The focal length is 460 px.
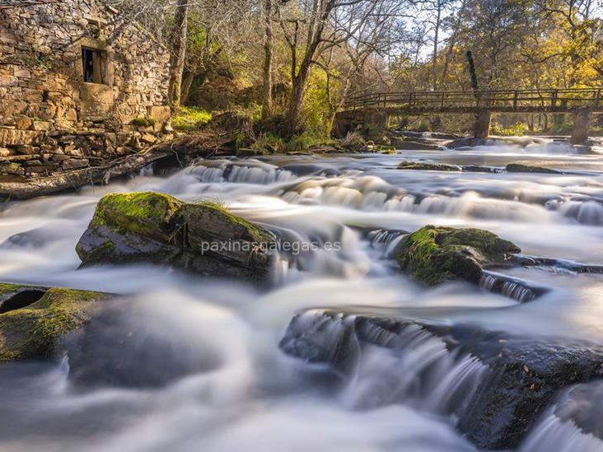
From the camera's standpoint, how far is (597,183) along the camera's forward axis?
9.95 metres

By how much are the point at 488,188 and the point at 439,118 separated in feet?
79.5

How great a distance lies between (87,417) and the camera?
10.2 ft

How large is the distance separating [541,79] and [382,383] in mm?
35916

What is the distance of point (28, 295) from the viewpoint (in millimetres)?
4327

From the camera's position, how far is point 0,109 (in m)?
8.98

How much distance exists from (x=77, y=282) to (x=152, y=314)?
61.4 inches

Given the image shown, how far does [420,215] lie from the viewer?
8112 millimetres

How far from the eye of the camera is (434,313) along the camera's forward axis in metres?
4.10

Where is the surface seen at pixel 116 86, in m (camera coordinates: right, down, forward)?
(-4.52, -3.41, 11.13)

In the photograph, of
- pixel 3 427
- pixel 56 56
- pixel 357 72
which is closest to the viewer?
pixel 3 427

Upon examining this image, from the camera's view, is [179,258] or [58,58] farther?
[58,58]

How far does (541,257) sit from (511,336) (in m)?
2.35

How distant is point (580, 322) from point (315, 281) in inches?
105

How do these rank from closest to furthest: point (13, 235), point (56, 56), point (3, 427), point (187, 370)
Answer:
point (3, 427) → point (187, 370) → point (13, 235) → point (56, 56)

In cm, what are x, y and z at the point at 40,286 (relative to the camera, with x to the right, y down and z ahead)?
(-271, 62, 460)

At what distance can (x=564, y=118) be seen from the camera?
105 ft

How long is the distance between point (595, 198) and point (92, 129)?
33.9 feet

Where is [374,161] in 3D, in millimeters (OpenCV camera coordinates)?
(2130, -1888, 13960)

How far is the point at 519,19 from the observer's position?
98.4 feet

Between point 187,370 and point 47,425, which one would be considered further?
point 187,370

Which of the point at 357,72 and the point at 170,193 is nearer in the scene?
the point at 170,193

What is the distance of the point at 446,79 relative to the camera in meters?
33.7
